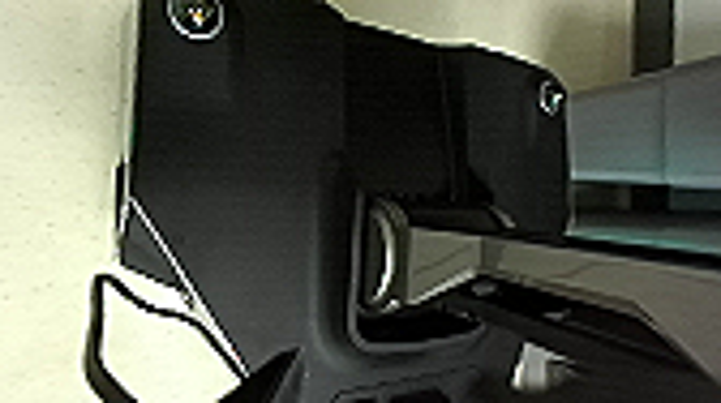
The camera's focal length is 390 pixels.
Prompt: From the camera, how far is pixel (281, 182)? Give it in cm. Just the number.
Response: 43.4

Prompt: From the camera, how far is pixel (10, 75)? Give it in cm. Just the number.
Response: 57.4

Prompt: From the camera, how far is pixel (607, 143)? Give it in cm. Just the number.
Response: 82.4

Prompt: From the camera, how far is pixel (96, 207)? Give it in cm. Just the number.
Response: 62.2

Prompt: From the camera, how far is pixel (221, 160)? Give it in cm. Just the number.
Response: 41.3

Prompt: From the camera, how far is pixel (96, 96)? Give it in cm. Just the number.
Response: 61.9

